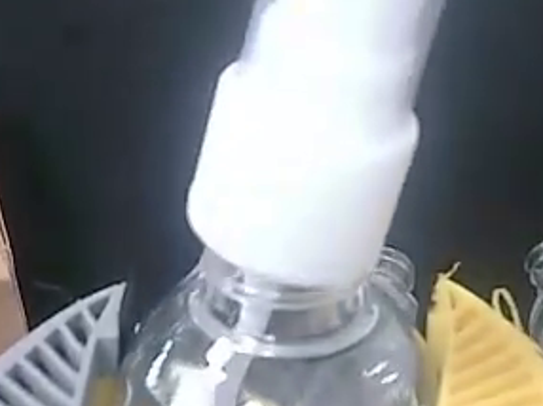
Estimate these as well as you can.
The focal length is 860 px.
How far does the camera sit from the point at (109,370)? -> Depth: 11.2 centimeters.
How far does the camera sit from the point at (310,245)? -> Depth: 10.0 centimeters.
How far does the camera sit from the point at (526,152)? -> Depth: 39.9 centimeters.
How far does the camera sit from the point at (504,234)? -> Depth: 35.9 centimeters.
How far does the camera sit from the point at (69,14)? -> Depth: 50.1 centimeters.
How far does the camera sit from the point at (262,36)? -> Depth: 9.6 centimeters.
